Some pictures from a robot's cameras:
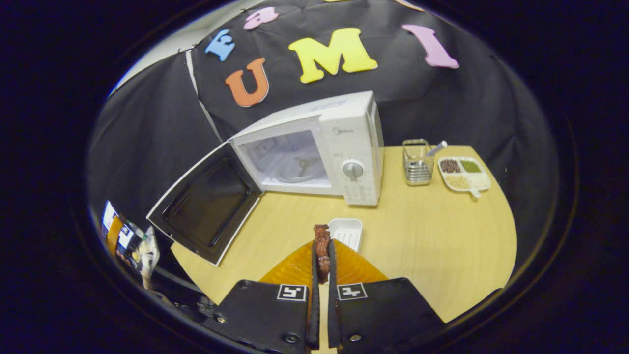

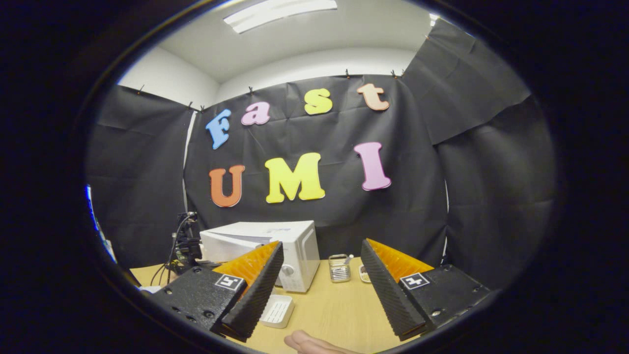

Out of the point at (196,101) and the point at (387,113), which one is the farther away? Looks like the point at (196,101).
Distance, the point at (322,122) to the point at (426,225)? Best guess: 97.8 cm.
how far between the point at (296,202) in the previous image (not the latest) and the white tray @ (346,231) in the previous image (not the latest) Best guess: 20.9 cm.
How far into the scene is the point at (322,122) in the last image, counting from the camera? Approximately 96.5 cm.
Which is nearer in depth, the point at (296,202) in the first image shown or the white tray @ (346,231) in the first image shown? The white tray @ (346,231) in the first image shown sits closer.
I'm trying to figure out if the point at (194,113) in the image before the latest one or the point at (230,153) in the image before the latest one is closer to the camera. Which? The point at (230,153) in the image before the latest one is in front.
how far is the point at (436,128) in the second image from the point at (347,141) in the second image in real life Just about 60.0 cm.
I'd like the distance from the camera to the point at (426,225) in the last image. Looks like 72.6 cm.
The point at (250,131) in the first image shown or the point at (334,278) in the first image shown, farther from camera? The point at (250,131) in the first image shown is deeper.
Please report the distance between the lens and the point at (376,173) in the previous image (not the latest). About 29.7 cm.
